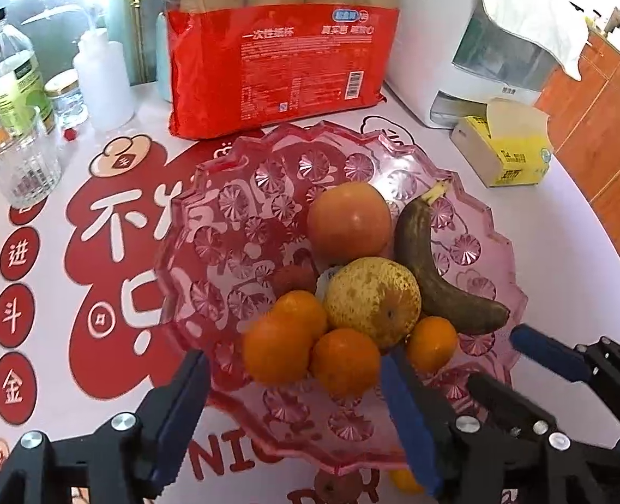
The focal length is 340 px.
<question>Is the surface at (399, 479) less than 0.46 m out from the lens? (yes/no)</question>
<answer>Yes.</answer>
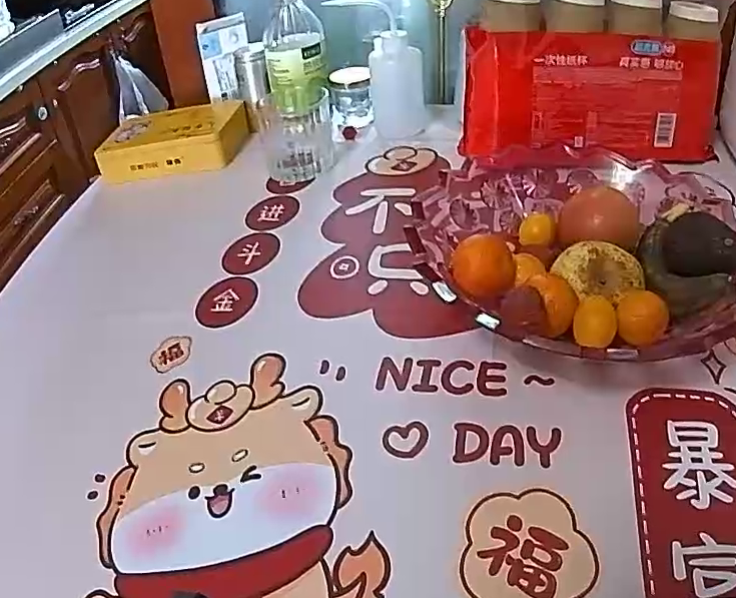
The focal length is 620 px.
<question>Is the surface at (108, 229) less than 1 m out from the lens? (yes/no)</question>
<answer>Yes.</answer>
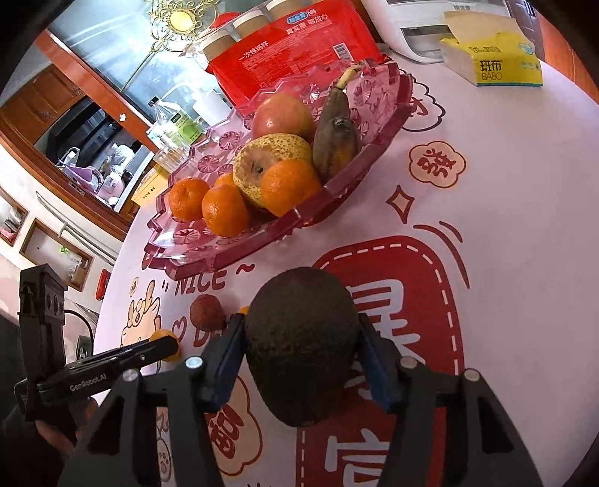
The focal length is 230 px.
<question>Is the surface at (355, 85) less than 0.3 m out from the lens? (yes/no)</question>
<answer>Yes.</answer>
